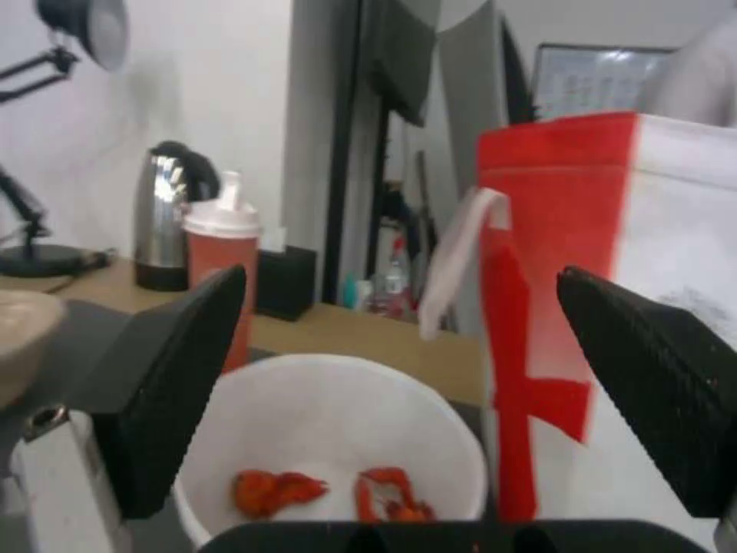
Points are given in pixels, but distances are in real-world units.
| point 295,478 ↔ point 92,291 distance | 23 inches |
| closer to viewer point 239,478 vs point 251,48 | point 239,478 |
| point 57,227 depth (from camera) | 36 inches |
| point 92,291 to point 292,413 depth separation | 13 inches |
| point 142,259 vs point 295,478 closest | point 295,478 |
